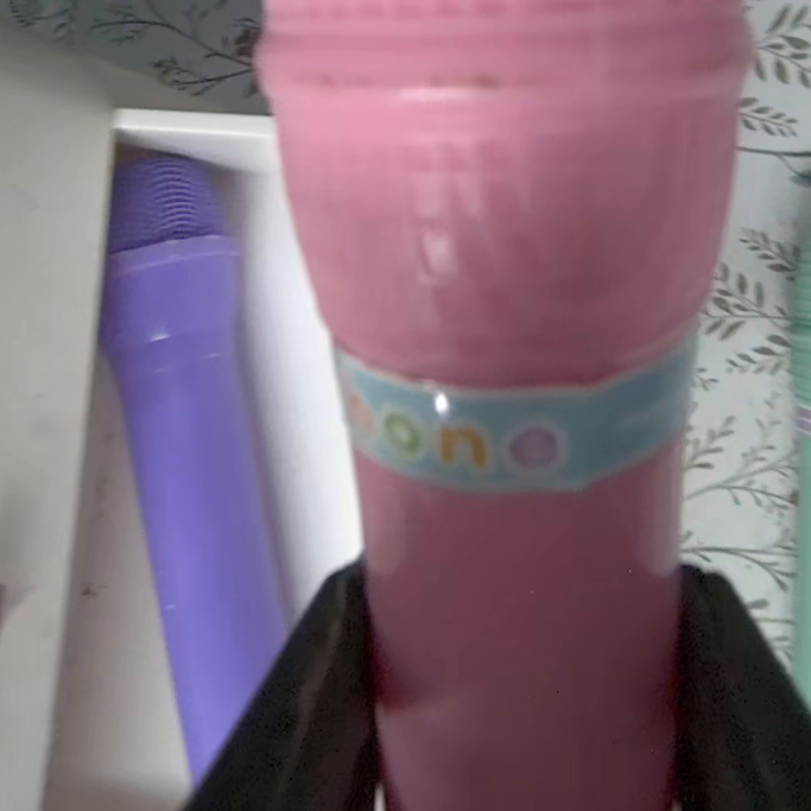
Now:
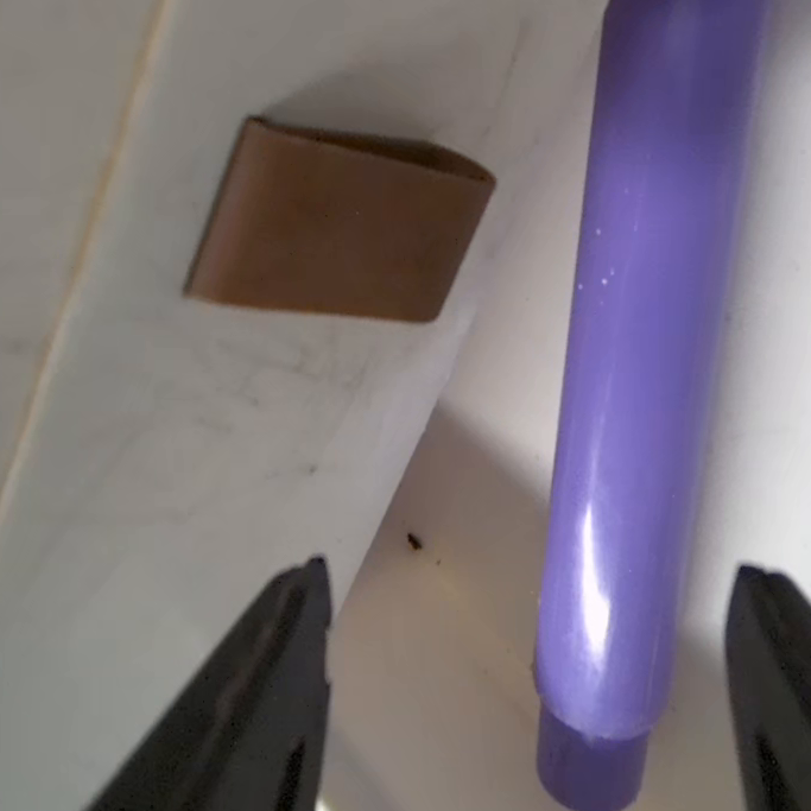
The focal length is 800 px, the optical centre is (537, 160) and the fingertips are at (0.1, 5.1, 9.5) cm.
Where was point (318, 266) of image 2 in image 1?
out of view
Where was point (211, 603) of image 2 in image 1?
out of view
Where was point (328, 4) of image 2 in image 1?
out of view
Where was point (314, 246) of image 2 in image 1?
out of view
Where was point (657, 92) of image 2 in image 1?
[168, 457]
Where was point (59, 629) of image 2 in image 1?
out of view
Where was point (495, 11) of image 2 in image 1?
out of view
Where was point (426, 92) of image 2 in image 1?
out of view
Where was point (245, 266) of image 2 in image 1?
out of view
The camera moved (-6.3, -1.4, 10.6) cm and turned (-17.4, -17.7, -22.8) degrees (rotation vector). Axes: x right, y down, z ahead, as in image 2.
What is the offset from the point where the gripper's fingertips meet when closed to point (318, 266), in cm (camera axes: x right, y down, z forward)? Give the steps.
Match in image 1: out of view, so can't triangulate
Estimated depth ≈ 9.1 cm
Right of the camera = (x - centre x) × depth / focal length = (318 - 537) × 9.1 / 800 = -2.5 cm
Down from the camera = (y - centre y) × depth / focal length = (266 - 160) × 9.1 / 800 = 1.2 cm
Offset = (right, down, depth) - fingertips = (-2.5, 1.2, 9.1) - (0.1, 5.1, 9.5) = (-2.6, -3.9, -0.4) cm
Between the fingers? no
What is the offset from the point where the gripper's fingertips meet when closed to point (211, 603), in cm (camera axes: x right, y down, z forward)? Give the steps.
Match in image 1: out of view, so can't triangulate
Estimated depth ≈ 11.2 cm
Right of the camera ≈ -4.6 cm
Down from the camera ≈ 5.8 cm
Offset = (right, down, depth) - fingertips = (-4.6, 5.8, 11.2) - (0.1, 5.1, 9.5) = (-4.7, 0.7, 1.7) cm
Between the fingers? maybe
